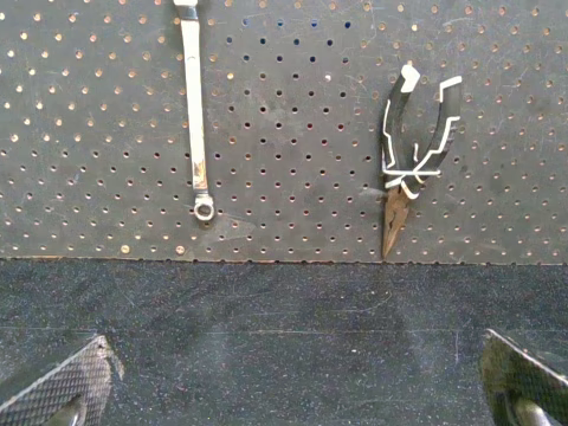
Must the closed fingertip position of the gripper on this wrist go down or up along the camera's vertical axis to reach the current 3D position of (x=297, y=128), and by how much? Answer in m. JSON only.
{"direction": "up", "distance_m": 0.107}

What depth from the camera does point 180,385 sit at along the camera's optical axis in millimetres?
258

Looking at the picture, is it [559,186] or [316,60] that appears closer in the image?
[316,60]

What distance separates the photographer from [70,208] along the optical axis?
35.2 cm

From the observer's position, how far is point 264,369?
0.27 m

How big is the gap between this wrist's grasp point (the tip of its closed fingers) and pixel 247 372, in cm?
18.9

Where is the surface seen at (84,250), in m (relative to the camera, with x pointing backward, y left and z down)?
(-0.370, 0.193, 0.036)

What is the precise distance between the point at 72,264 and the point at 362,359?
0.28m

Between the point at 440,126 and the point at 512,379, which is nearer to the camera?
the point at 512,379

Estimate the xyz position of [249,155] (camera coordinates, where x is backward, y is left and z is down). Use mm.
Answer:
(-332, 30, -50)

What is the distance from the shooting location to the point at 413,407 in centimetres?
24.6

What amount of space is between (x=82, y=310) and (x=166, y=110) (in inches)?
7.04

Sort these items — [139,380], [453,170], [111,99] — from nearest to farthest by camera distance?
[139,380], [111,99], [453,170]

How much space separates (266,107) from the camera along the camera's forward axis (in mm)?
315

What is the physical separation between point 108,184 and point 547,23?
1.253 ft

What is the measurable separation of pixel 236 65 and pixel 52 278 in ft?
0.82

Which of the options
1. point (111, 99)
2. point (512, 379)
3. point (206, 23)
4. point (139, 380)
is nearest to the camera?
point (512, 379)

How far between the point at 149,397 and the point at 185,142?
0.20 m

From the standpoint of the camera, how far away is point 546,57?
301 millimetres

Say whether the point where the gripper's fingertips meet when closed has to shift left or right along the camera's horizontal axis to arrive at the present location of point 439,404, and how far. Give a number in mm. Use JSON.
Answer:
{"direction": "right", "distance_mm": 101}

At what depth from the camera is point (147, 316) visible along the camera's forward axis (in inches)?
12.23

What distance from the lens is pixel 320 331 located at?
0.986ft

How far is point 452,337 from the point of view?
0.974 feet

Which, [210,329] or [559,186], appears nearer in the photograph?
[210,329]

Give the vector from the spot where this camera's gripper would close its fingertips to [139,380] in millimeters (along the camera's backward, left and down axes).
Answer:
(-163, 99, 78)

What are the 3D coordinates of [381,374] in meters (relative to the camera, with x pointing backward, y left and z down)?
(-0.268, -0.069, 0.113)

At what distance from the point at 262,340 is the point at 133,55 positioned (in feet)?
0.80
